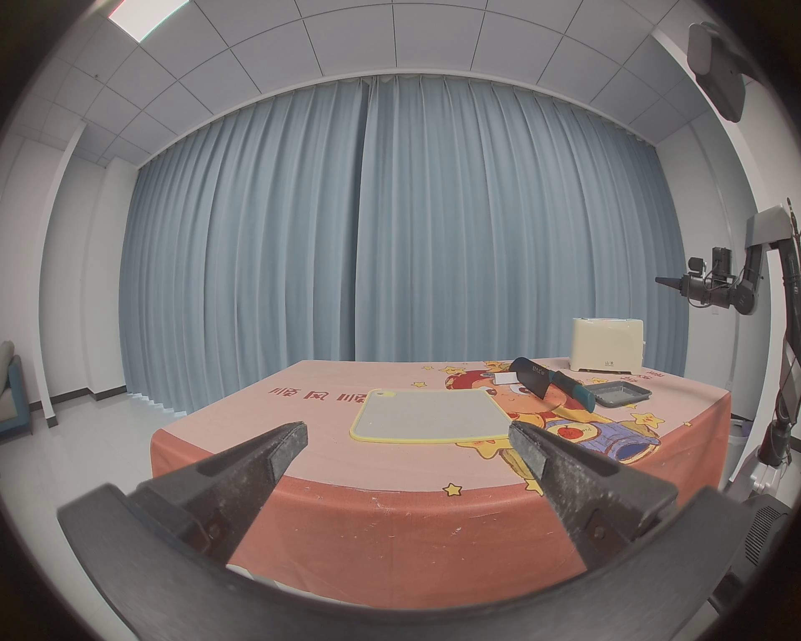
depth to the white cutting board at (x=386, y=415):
35.4 cm.
